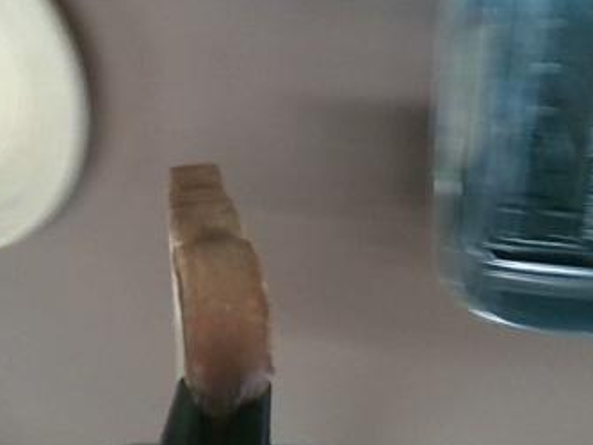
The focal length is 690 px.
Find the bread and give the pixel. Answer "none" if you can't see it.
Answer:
(219, 307)
